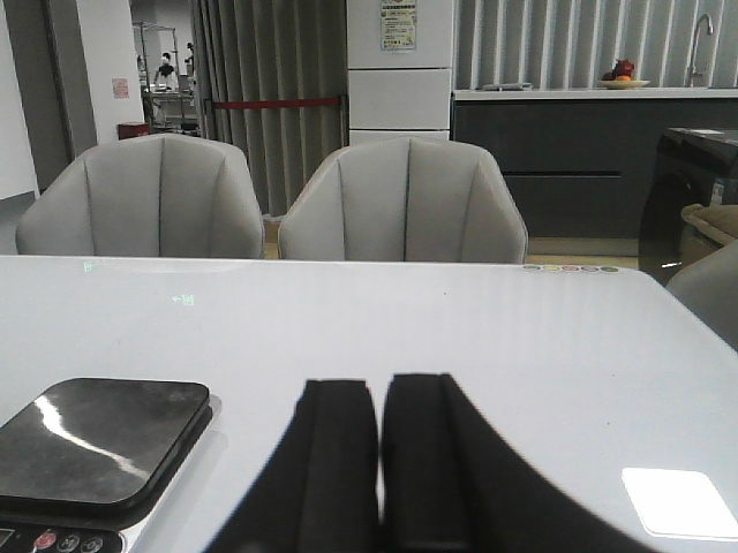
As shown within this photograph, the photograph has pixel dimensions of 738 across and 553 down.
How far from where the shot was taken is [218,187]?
1168 mm

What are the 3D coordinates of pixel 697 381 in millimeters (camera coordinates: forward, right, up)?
(546, 316, -113)

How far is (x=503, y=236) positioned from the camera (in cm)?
104.1

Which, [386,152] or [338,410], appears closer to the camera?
[338,410]

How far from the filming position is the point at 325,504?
8.4cm

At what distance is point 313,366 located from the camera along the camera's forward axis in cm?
57.8

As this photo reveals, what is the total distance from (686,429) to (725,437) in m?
0.028

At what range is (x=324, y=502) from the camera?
84 millimetres

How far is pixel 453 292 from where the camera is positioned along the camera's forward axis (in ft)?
2.529

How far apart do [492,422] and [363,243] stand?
73.1cm

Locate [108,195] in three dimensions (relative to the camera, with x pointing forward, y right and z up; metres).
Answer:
(1.200, -0.539, 0.142)

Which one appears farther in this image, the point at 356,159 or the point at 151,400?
the point at 356,159

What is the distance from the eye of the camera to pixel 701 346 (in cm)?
61.8

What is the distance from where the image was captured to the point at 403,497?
0.092 meters

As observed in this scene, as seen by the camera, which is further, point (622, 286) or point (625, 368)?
point (622, 286)

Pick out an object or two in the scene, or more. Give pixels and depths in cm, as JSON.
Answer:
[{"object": "scale", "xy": [98, 442], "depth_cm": 40.0}]

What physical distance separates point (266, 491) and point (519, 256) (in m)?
0.981

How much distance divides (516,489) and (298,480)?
3.3cm
